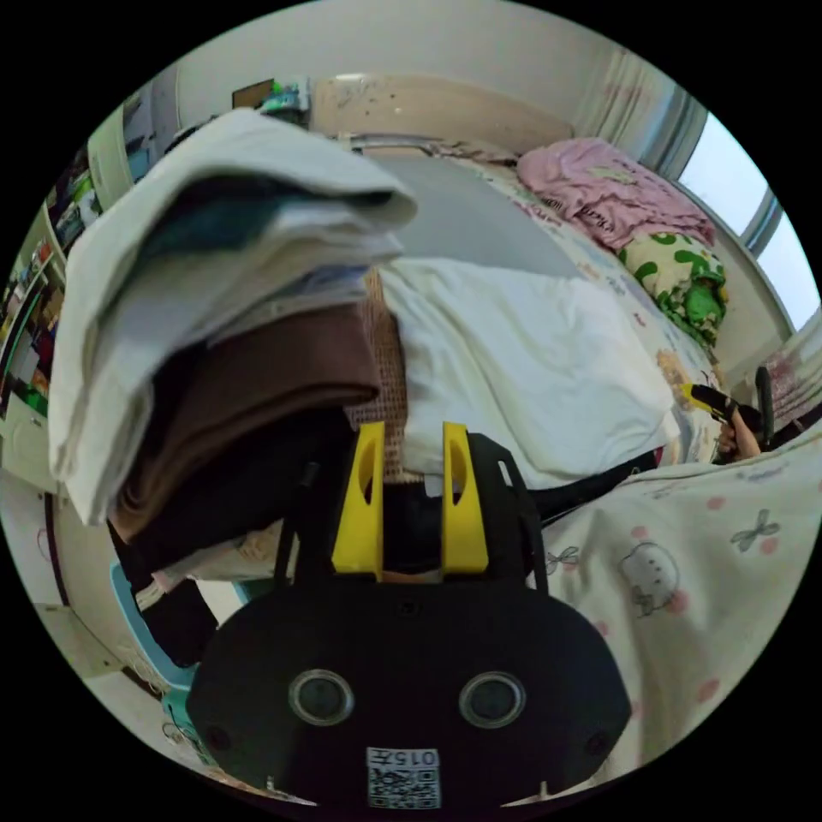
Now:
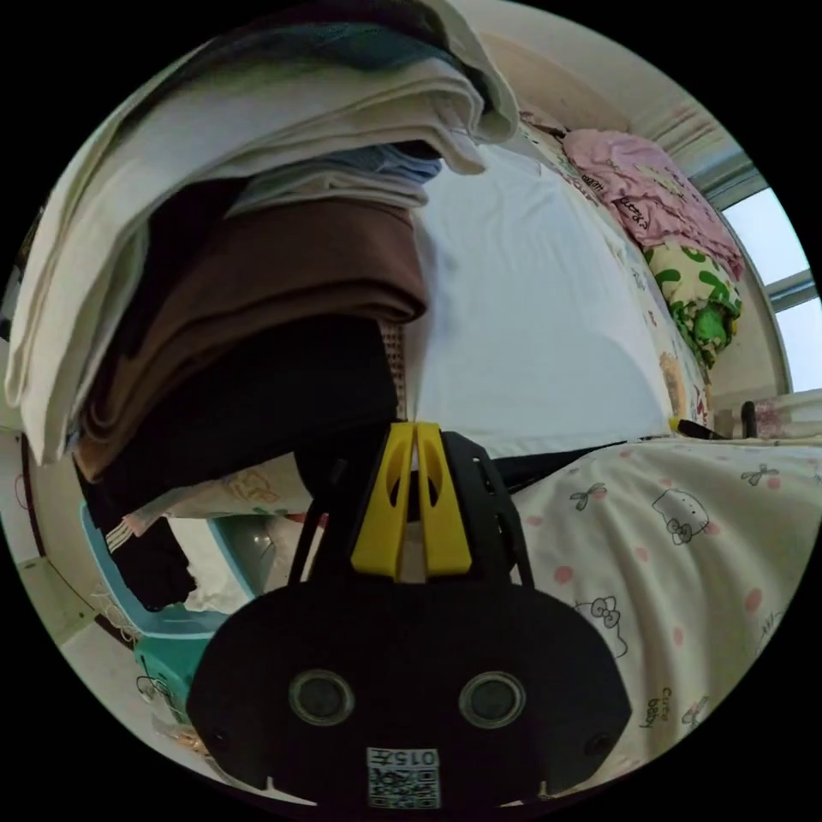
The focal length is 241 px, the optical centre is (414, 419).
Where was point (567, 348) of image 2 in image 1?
[547, 386]
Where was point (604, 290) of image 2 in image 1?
[581, 311]
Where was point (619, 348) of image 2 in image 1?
[609, 367]
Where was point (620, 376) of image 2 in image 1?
[616, 397]
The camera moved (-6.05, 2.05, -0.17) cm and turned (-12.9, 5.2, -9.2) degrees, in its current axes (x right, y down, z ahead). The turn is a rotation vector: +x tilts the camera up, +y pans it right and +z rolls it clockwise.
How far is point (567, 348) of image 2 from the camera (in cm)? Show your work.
Match in image 1: (547, 386)
Lens distortion: too large to triangulate
Depth by eye ≈ 31.9 cm
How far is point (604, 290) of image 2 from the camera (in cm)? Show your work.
Match in image 1: (581, 311)
Lens distortion: too large to triangulate
Depth by eye ≈ 36.7 cm
